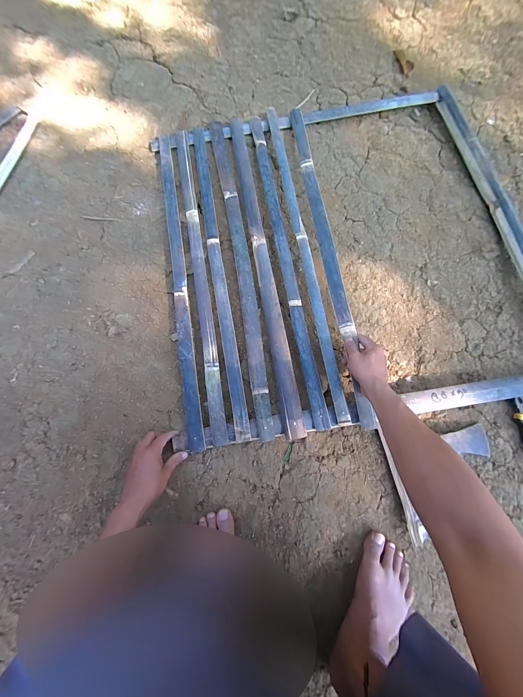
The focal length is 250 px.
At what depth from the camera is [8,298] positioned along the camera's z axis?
0.664 metres

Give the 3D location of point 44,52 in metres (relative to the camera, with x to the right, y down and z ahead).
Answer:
(-0.761, -1.040, 0.892)

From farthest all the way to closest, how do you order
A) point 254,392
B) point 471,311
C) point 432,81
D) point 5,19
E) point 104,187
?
point 5,19 > point 432,81 > point 104,187 > point 471,311 > point 254,392

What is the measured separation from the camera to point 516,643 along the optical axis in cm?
18.6

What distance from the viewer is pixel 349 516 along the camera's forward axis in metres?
0.507

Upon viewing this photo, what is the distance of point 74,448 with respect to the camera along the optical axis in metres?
0.566

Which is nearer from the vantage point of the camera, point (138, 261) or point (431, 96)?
point (138, 261)

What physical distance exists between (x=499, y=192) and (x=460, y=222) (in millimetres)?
110

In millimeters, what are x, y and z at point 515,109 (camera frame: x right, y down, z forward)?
(795, -746, 794)

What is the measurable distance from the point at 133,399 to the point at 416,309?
71.9cm

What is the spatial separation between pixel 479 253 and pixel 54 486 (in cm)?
115.4

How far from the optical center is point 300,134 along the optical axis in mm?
724

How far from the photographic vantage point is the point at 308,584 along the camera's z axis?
1.572 feet

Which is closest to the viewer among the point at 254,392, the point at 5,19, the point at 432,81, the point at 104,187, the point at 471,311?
the point at 254,392

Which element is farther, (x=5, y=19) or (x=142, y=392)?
(x=5, y=19)

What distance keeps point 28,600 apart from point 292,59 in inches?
62.96

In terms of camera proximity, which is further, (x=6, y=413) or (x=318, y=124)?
(x=318, y=124)

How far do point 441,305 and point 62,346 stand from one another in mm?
948

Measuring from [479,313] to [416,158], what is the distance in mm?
490

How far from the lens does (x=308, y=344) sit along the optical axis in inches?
22.65

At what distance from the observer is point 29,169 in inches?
30.35

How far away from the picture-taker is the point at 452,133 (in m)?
0.749

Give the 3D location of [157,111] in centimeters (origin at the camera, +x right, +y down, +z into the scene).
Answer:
(-32.4, -74.2, 79.5)
